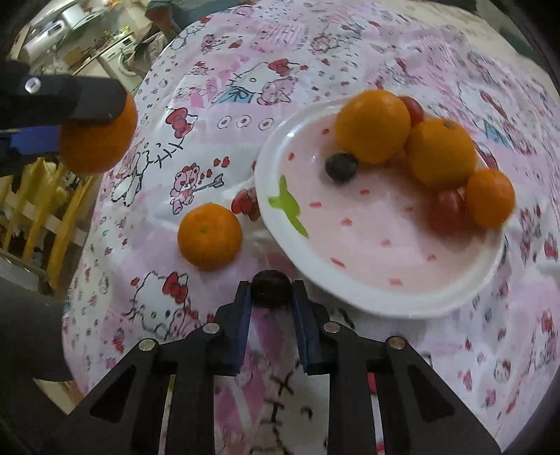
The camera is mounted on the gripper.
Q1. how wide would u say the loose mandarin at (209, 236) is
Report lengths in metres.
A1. Somewhere near 0.044m.

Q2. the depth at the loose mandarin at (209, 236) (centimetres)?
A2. The depth is 12.8cm.

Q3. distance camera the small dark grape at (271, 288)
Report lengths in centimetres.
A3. Around 11.5cm.

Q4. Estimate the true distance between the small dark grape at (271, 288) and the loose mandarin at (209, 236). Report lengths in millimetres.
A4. Approximately 49mm.

